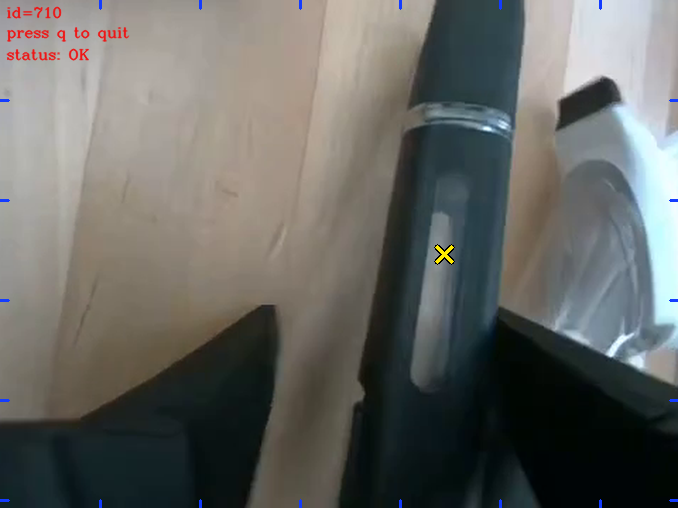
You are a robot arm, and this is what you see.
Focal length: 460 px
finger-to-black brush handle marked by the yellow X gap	0.029 m
